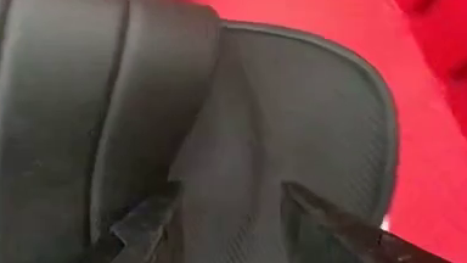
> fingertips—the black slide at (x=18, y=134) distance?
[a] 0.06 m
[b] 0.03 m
[a] 0.06 m
